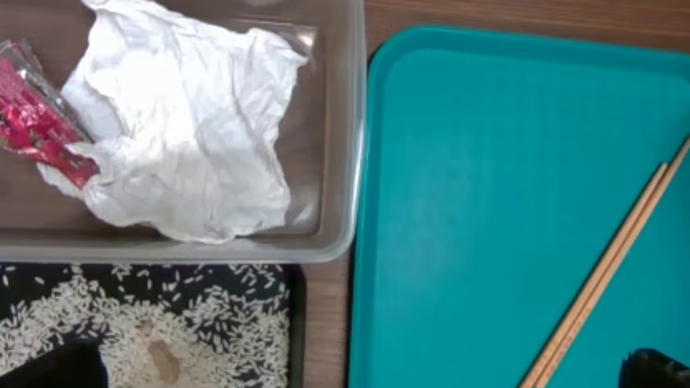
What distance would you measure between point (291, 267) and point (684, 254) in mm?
317

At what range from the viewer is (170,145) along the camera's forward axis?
37.3 cm

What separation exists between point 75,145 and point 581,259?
374 mm

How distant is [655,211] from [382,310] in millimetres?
239

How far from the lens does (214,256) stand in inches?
12.32

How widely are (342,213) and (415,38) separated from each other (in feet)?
0.562

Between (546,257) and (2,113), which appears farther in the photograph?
(546,257)

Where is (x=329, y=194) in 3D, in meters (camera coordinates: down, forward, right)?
(0.000, 0.381, -0.011)

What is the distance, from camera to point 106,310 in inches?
14.82

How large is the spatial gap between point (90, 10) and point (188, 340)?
24.6 centimetres

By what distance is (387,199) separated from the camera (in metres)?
0.405

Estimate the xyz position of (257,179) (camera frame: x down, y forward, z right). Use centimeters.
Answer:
(-1.0, 38.6, -6.1)

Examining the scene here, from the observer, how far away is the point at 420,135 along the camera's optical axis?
0.412m

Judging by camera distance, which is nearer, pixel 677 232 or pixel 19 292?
pixel 19 292

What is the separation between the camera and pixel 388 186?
406mm

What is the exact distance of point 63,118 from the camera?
0.357 m

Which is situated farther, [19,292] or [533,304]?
[533,304]

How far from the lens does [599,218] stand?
422 mm

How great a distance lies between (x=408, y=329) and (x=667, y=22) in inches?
13.42

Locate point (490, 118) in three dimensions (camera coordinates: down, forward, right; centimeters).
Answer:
(-6.0, 41.9, 11.5)

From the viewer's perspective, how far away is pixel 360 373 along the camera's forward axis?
15.26 inches
